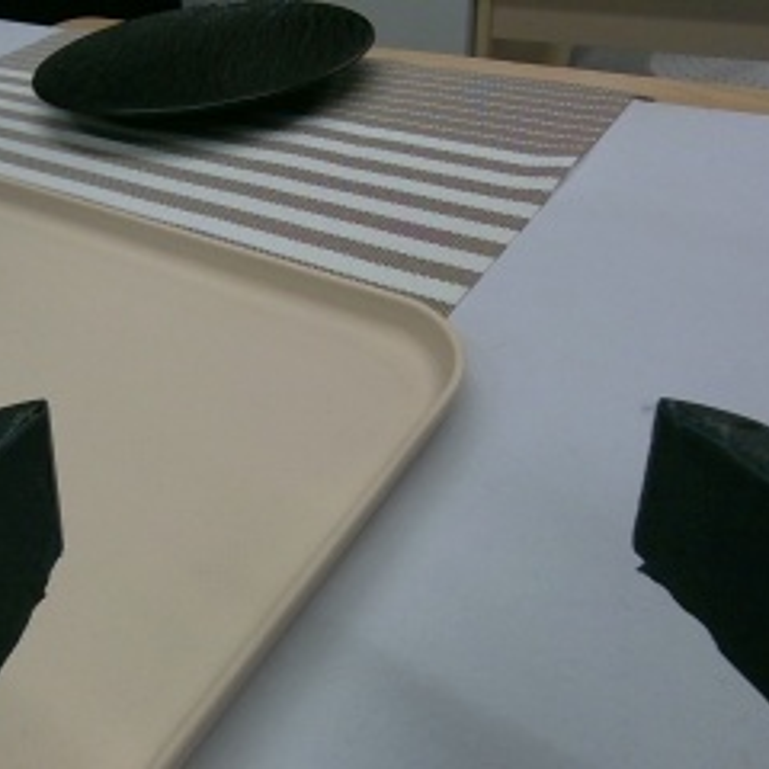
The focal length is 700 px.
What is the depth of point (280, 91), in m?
0.356
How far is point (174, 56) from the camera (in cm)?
45.6
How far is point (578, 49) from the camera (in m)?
1.445
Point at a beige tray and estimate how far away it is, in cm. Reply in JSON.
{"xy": [245, 379], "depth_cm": 22.2}
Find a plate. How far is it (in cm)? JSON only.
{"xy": [197, 59], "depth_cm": 45.1}
